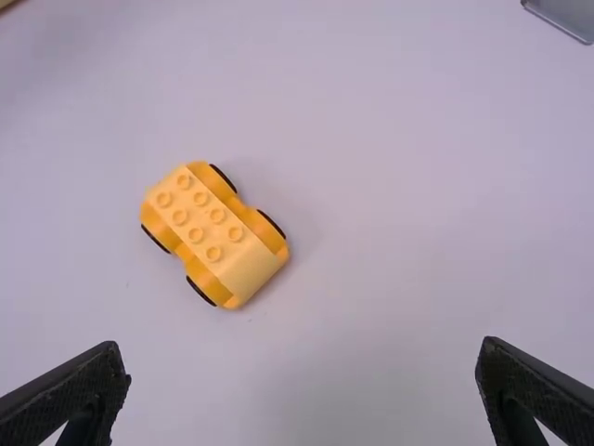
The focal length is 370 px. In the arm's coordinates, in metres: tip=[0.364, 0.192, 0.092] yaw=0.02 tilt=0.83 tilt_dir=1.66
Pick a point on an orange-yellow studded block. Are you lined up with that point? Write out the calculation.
Orange-yellow studded block: pixel (229, 246)
Going straight down, the gripper lands at: (319, 366)
Offset right in the image ≈ -0.046 m
Offset up in the image ≈ 0.063 m
Image right, in the arm's axes = (cos(yaw), sin(yaw)) = (cos(0.02), sin(0.02)) = (1.000, 0.020)
Image up, in the arm's axes = (-sin(yaw), cos(yaw)) = (-0.020, 1.000)
Move = offset right × image right + offset up × image up = -0.046 × (1.000, 0.020) + 0.063 × (-0.020, 1.000) = (-0.047, 0.062) m
Target = tip + move = (0.364, 0.192) + (-0.047, 0.062) = (0.317, 0.254) m
Distance to move = √((-0.047)² + 0.062²) = 0.078 m
Lined up (within 0.02 m)? 0.078 ≥ 0.02, so no
